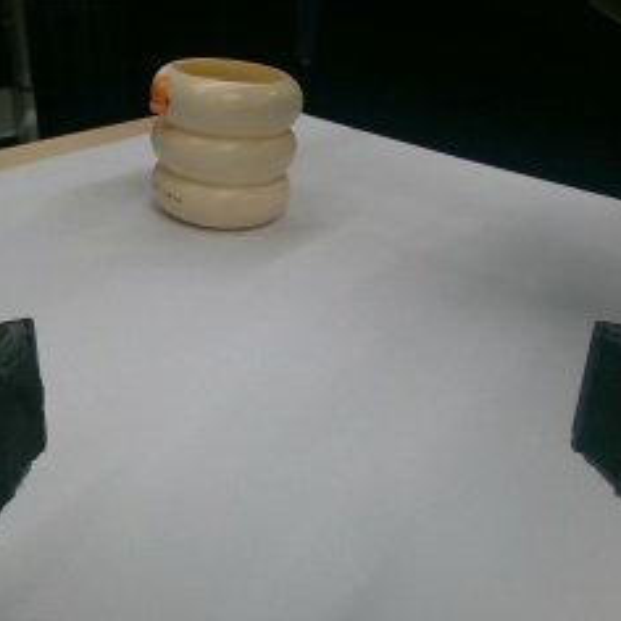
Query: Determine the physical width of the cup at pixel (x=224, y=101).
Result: Edge to edge, the cup at pixel (x=224, y=101) spans 97mm.
